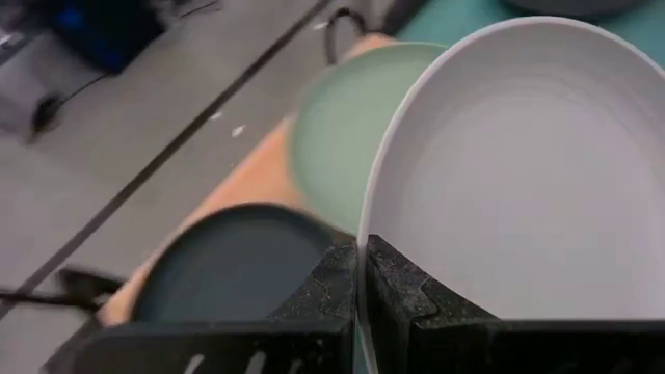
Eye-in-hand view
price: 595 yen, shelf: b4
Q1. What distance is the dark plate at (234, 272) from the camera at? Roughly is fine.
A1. 0.30 m

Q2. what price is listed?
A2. the listed price is 595 yen.

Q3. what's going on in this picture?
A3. a black gripper is holding a white plate by its rim, with a few other plates blurred in the background.

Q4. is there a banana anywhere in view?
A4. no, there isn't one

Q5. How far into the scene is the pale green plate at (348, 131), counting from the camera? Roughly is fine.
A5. 0.34 m

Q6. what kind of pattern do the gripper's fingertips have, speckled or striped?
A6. speckled

